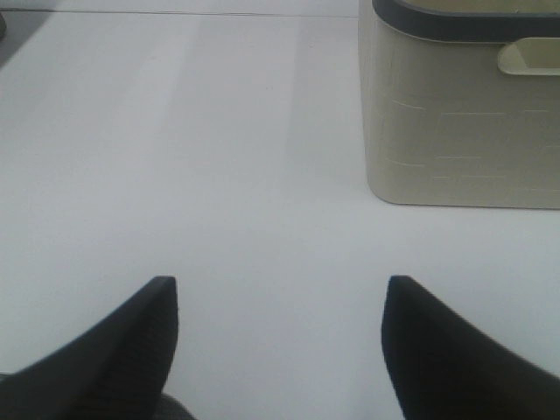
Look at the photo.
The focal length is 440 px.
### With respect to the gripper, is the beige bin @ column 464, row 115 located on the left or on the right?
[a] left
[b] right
[b]

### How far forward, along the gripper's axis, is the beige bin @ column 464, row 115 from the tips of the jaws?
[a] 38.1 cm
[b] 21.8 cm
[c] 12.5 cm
[b]

